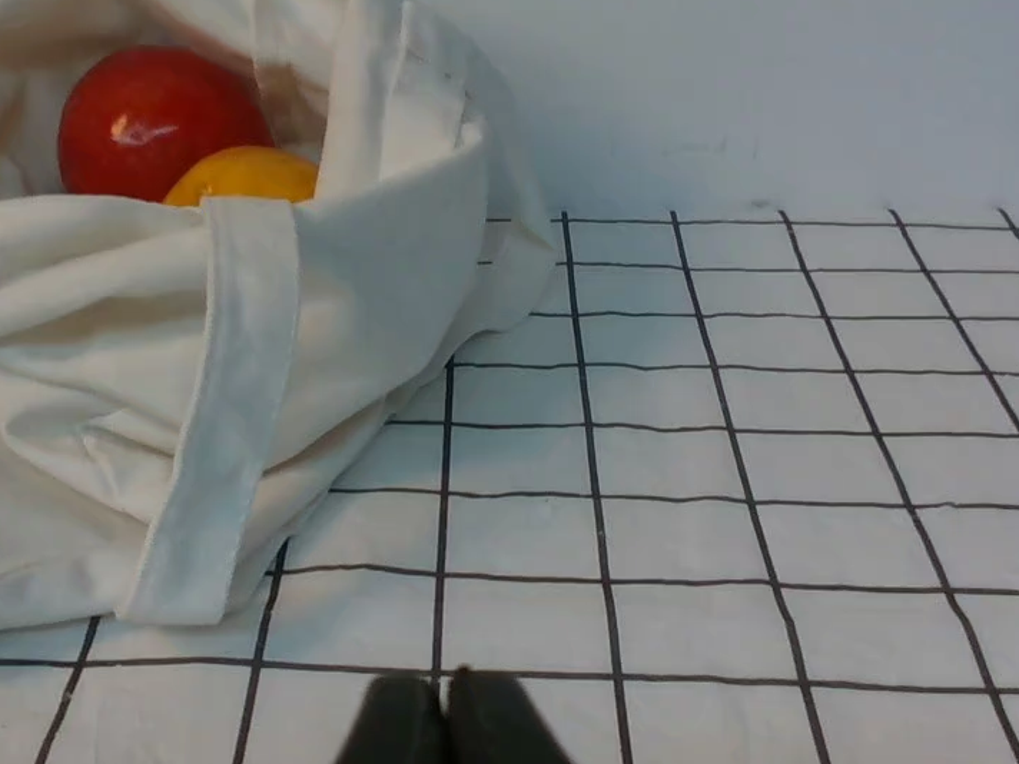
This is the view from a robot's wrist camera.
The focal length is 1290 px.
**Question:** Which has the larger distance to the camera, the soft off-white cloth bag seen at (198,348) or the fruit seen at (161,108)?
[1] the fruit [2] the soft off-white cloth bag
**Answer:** [1] the fruit

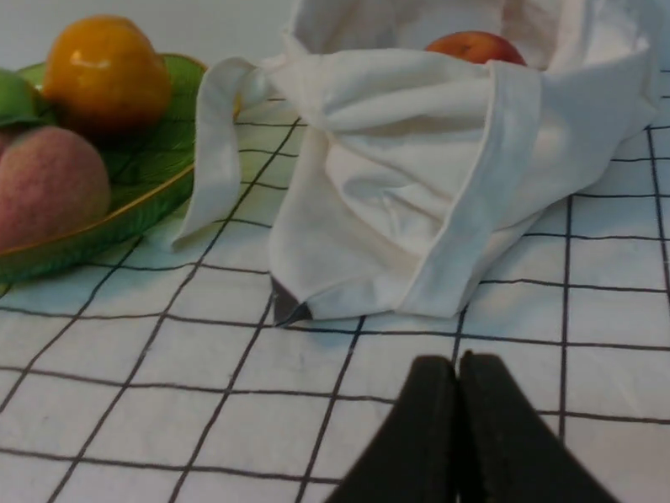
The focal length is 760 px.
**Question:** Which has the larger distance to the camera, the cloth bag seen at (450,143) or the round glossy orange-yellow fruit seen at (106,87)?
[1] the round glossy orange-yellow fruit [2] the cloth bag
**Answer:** [1] the round glossy orange-yellow fruit

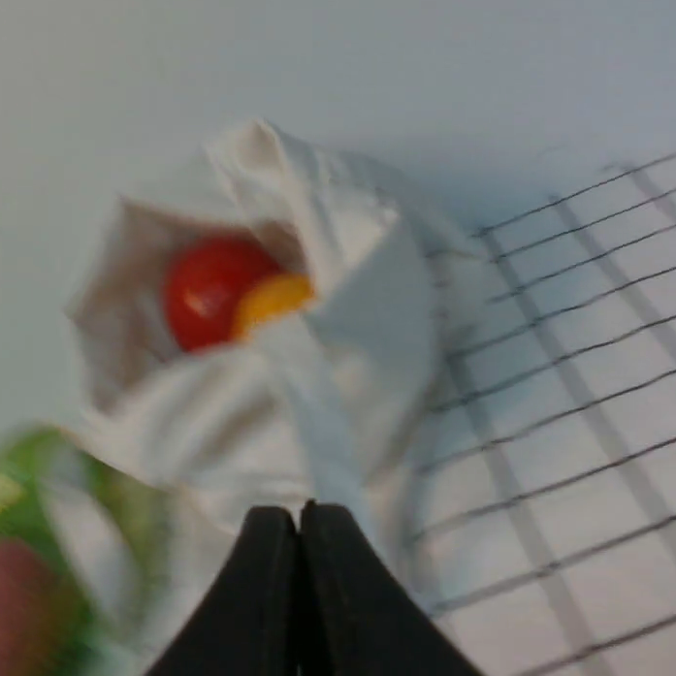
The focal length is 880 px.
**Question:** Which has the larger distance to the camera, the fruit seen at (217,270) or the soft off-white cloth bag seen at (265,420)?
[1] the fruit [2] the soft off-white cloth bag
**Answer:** [1] the fruit

